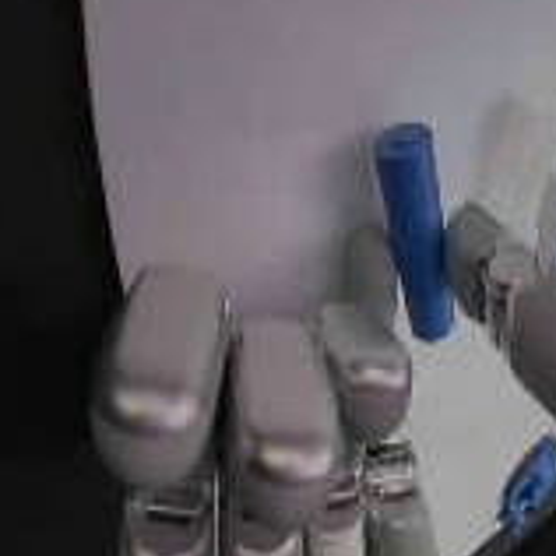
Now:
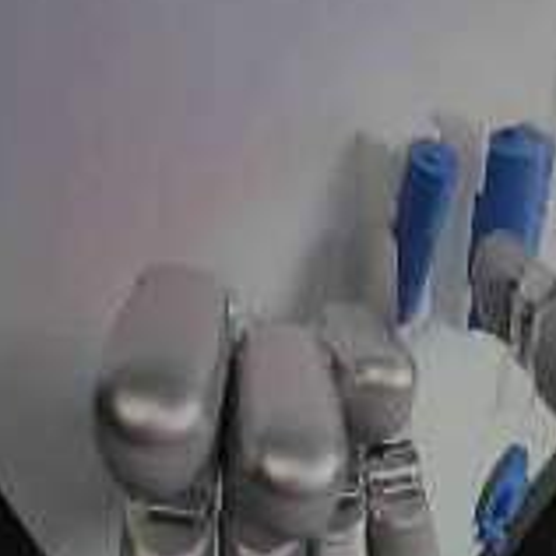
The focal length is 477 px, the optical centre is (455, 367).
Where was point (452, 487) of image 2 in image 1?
[492, 458]
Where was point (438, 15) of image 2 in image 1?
out of view
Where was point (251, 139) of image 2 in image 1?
[419, 60]
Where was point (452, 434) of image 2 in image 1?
[505, 405]
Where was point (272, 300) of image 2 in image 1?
hidden
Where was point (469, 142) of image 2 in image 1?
out of view
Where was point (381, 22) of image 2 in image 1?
out of view
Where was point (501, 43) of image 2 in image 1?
out of view
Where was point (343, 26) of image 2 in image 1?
out of view
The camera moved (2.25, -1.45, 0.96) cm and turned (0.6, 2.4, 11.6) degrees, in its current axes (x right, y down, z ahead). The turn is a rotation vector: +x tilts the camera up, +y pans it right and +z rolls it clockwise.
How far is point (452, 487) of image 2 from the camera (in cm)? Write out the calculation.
Same point in image 1: (492, 458)
Lens distortion: too large to triangulate
Depth: about 29.7 cm
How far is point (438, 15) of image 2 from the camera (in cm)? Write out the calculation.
Same point in image 1: out of view, so can't triangulate
Depth: about 13.3 cm
